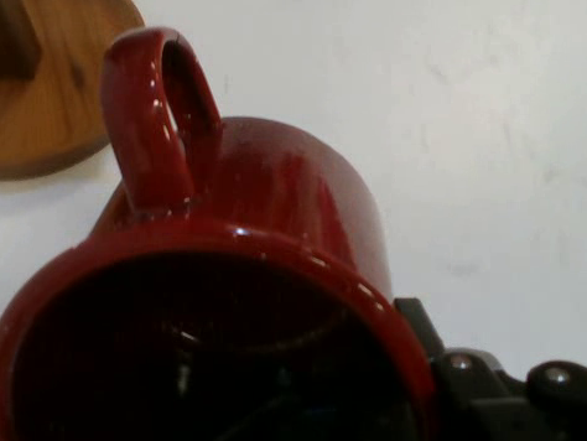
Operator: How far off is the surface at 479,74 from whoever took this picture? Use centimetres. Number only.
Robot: 41.8
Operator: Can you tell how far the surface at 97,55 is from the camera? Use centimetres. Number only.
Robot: 42.2
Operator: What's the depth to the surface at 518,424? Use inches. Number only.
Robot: 4.4
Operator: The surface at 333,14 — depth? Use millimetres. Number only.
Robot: 447
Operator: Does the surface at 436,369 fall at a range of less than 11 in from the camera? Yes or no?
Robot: yes
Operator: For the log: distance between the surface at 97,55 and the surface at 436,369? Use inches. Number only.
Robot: 13.3
